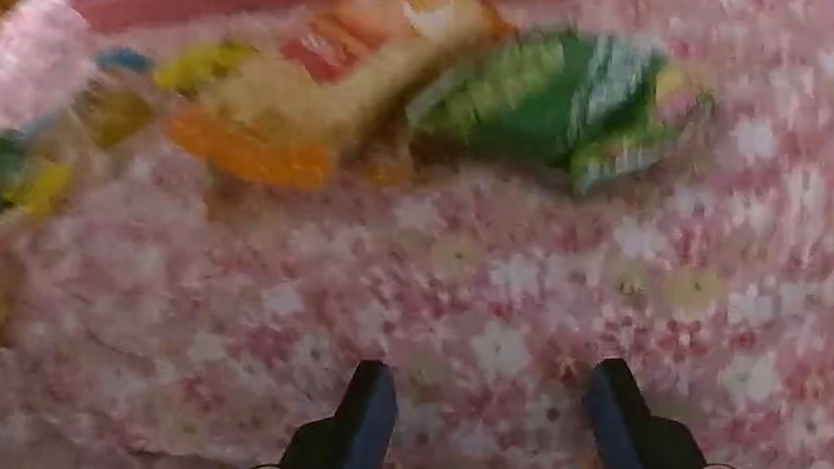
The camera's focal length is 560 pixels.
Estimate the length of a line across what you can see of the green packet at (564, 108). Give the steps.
True size ≈ 6.5 cm
Opposite edges: (430, 82), (682, 131)
Size in pixels = √((682 - 430)² + (131 - 82)²) = 257 px
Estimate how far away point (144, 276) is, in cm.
15.4
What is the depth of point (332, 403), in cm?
12.6
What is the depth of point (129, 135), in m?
0.192
